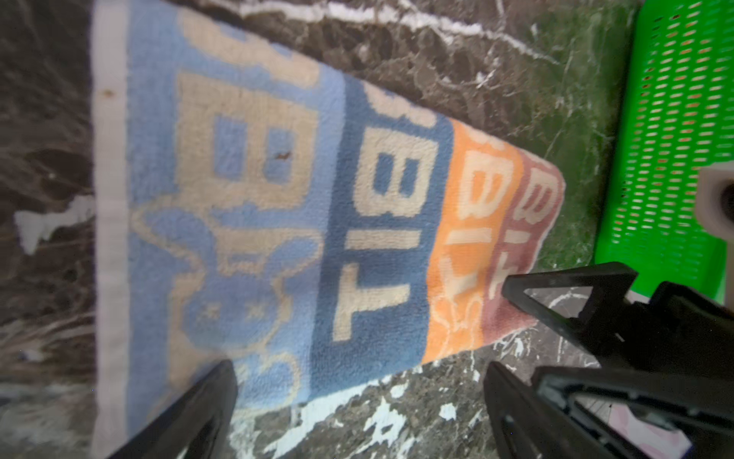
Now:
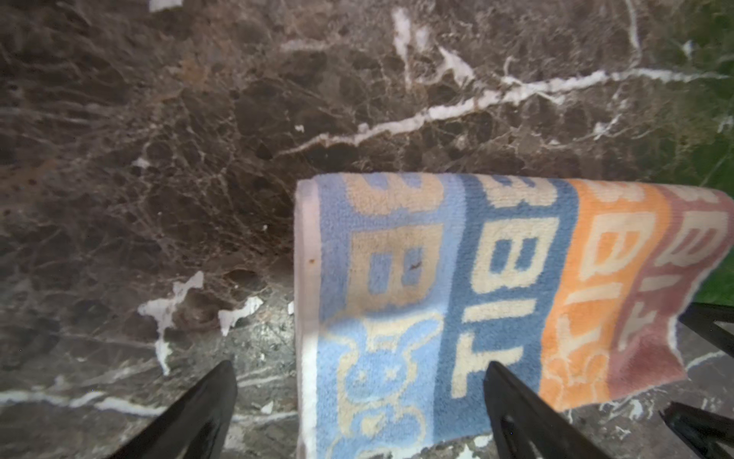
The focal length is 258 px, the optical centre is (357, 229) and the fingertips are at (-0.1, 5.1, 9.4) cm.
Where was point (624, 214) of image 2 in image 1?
[490, 156]
